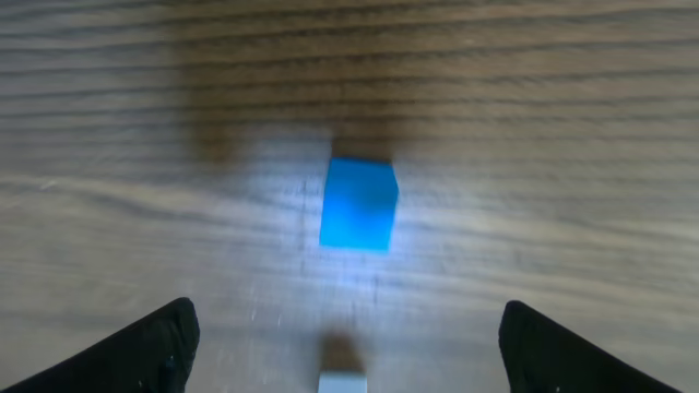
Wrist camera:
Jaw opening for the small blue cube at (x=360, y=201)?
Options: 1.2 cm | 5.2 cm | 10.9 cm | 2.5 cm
2.5 cm
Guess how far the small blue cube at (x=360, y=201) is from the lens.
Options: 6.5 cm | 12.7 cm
12.7 cm
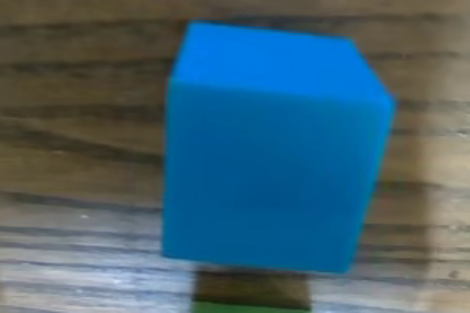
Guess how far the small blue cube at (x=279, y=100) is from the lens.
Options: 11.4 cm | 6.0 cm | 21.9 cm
6.0 cm
